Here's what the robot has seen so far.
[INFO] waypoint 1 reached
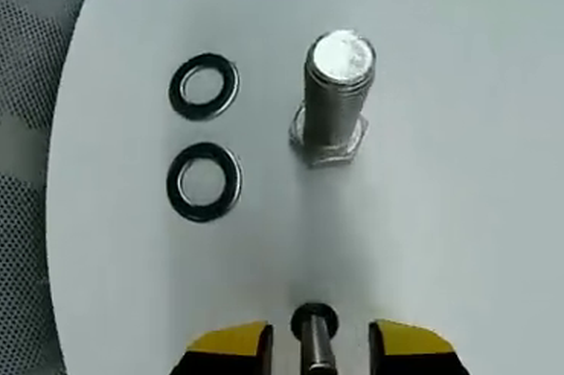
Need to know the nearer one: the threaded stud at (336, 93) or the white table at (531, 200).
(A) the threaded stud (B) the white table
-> A
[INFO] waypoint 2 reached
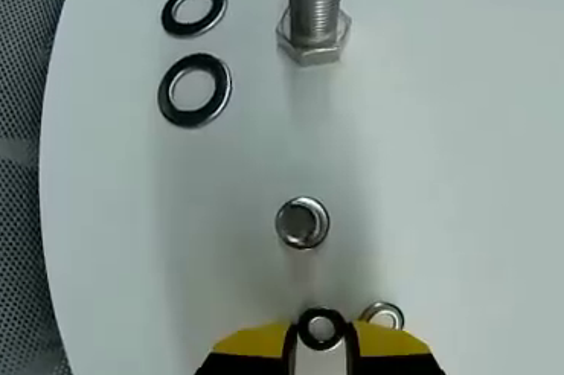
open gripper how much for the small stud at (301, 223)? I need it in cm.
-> 2.1 cm.
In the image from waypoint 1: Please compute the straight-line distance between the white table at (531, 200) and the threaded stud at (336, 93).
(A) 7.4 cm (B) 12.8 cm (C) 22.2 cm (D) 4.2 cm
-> B
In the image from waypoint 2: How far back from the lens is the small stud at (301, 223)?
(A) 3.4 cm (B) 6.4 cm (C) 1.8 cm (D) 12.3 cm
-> D
